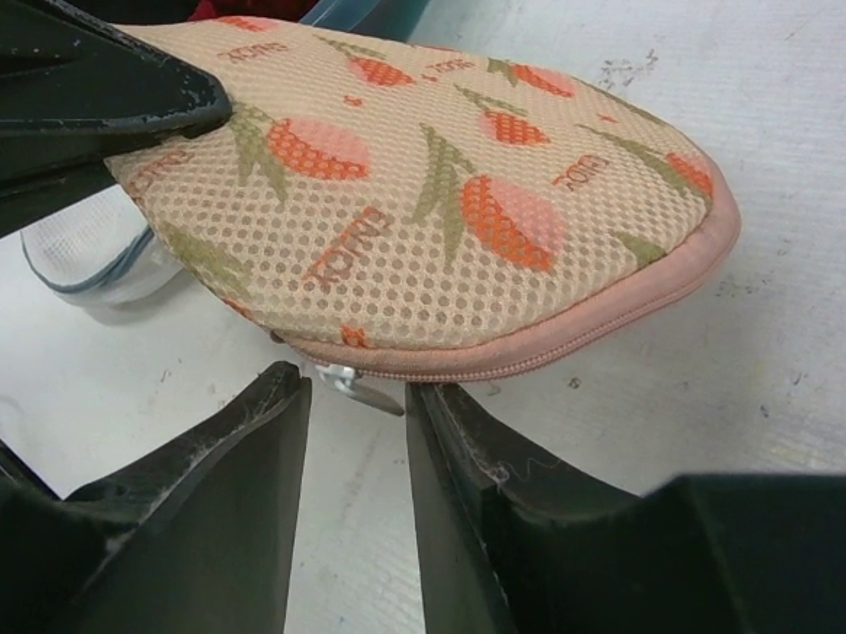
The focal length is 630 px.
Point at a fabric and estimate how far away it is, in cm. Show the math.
Position in the image: (428, 189)
Edges: (110, 160), (716, 261)
Size in pixels = √((716 − 110)² + (261 − 160)²) = 614 px
Actual size ≈ 14.3 cm
Depth = focal length × actual size ÷ size in pixels = 630 × 14.3 ÷ 614 = 14.7 cm
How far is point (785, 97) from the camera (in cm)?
26.8
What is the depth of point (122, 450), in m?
0.417
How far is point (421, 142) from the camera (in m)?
0.153
